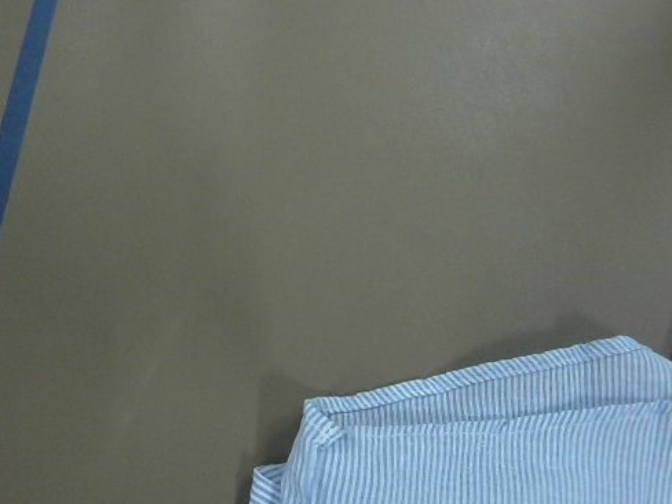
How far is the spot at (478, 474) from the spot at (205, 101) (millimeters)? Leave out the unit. 193
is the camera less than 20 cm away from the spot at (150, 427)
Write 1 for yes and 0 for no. 0
